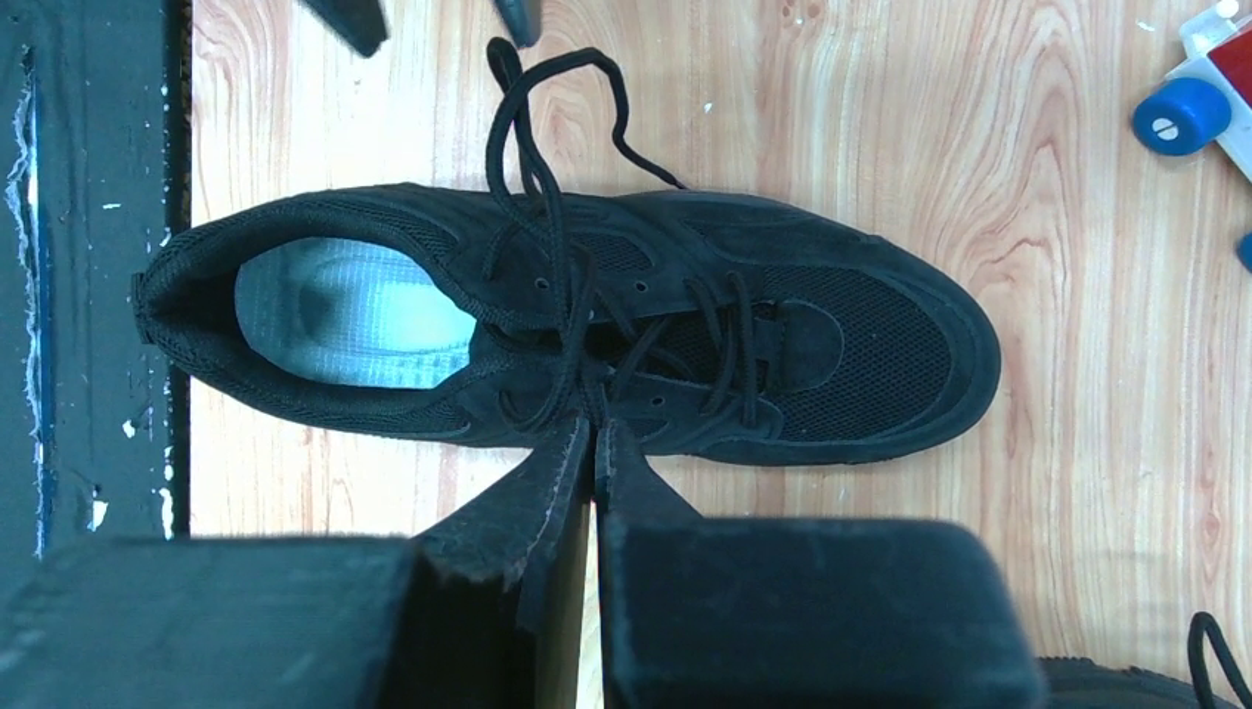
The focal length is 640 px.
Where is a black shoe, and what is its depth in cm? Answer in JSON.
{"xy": [406, 310], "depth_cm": 23.2}
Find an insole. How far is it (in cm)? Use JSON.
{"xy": [350, 318], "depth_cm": 23.2}
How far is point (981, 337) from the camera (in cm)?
20.4
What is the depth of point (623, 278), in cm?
18.9
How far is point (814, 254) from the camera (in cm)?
20.9
